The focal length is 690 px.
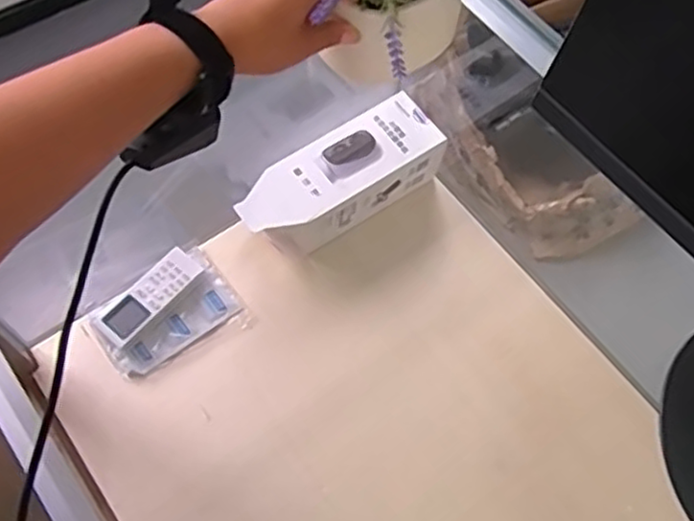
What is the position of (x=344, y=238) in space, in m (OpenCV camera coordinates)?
(-0.003, -0.025, 0.807)

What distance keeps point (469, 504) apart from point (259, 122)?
470mm

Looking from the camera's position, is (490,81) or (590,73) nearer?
(590,73)

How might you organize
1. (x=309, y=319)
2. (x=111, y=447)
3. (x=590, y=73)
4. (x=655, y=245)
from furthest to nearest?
(x=655, y=245) → (x=590, y=73) → (x=309, y=319) → (x=111, y=447)

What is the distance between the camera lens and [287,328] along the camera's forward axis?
2.500 ft

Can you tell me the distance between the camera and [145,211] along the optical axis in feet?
2.464

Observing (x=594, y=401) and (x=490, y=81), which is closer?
(x=594, y=401)

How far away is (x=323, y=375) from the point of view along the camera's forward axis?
2.461ft

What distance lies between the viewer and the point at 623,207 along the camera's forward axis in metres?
1.545

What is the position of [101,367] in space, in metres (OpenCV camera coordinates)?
(-0.255, 0.111, 0.720)

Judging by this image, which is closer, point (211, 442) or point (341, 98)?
point (211, 442)

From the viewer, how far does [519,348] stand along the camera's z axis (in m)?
0.754

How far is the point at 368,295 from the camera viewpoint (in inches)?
31.03

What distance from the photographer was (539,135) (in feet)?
4.882

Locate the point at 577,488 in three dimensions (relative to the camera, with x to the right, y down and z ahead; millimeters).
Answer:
(234, 232, 705)

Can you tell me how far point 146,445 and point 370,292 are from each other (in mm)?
288

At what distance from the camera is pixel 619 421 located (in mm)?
709

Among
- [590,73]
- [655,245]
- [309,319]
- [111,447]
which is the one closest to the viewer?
[111,447]

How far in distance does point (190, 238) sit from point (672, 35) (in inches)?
23.39

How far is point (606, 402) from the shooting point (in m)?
0.715

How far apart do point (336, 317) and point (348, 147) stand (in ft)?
0.629

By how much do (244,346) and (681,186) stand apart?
1.839ft

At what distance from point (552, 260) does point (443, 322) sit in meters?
0.876
